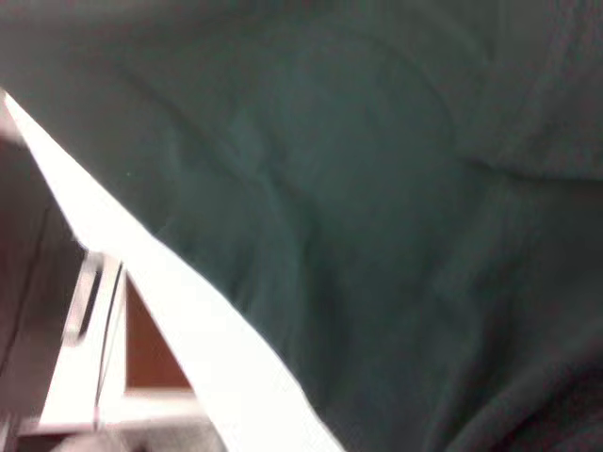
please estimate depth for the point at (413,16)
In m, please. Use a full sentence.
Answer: From the viewpoint of this photo, the point at (413,16) is 0.282 metres away.
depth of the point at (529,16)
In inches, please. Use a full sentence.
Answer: The point at (529,16) is at a depth of 9.9 inches.
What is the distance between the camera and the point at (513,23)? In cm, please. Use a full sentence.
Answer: In this image, the depth of the point at (513,23) is roughly 25.5 centimetres.
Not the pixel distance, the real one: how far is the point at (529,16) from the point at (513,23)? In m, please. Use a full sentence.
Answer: The point at (529,16) and the point at (513,23) sit about 0.007 metres from each other.
